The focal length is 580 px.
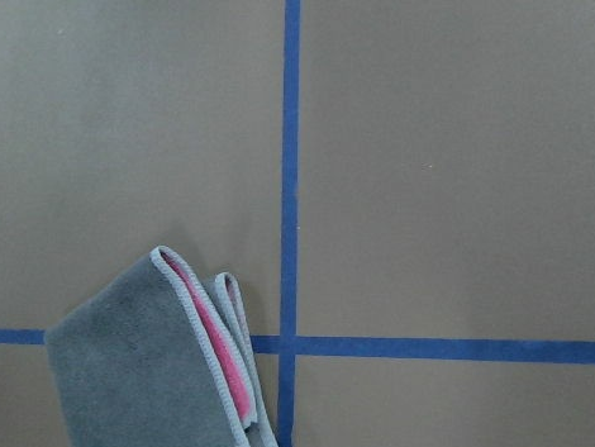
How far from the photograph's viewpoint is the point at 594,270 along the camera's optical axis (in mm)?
258

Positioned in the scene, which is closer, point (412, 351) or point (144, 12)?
point (412, 351)

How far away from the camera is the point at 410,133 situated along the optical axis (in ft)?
1.010

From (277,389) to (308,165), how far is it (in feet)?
0.412

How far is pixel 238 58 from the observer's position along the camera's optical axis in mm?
365

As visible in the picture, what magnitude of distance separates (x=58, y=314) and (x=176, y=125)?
14.9cm

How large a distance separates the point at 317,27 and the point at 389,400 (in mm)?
213

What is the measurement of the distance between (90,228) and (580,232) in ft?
0.981

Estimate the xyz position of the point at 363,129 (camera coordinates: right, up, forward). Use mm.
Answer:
(36, 51, 320)

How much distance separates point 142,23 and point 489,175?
10.10 inches

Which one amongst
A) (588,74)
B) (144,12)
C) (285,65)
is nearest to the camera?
(588,74)

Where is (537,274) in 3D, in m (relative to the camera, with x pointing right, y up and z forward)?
(0.113, -0.024, 0.268)

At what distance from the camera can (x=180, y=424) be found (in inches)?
12.59

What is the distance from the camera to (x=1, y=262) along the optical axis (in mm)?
428

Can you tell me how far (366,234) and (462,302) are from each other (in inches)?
2.43

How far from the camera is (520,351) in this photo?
265mm

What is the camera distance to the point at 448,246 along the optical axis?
0.948 ft

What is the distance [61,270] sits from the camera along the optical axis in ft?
1.318

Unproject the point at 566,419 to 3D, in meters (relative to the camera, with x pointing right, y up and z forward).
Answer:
(0.121, -0.088, 0.253)

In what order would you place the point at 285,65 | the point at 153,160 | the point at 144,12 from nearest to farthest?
the point at 285,65 < the point at 153,160 < the point at 144,12

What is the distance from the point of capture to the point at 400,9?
32.2 centimetres

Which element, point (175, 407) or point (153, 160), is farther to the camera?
point (153, 160)

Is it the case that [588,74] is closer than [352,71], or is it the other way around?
[588,74]
